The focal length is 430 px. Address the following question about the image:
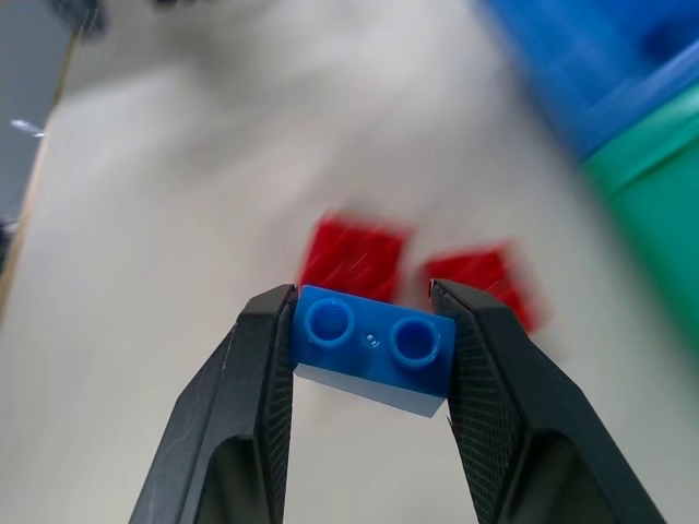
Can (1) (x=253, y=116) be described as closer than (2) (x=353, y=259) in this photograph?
No

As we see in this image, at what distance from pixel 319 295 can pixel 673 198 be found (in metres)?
0.110

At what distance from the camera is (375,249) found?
13.7cm

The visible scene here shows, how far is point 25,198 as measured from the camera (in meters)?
0.173

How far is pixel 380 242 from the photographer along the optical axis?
0.453 feet

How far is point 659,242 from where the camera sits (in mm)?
126

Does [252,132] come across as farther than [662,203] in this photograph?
Yes

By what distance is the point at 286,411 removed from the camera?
0.250 ft

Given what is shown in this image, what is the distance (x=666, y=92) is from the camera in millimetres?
127

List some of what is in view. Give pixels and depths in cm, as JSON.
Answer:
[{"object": "small studded blue plastic brick", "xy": [374, 347], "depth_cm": 8.3}]

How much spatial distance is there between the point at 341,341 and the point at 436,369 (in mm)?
19

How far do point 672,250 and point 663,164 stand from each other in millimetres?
26

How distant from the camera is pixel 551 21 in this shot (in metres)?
0.168

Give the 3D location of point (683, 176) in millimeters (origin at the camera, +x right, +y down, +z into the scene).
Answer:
(98, -24, 123)

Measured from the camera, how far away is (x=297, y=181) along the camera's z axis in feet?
0.588

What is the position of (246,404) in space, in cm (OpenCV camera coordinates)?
(-1.4, 2.1, 6.2)

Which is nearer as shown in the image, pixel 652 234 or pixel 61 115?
pixel 652 234

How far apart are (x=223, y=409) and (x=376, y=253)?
83mm
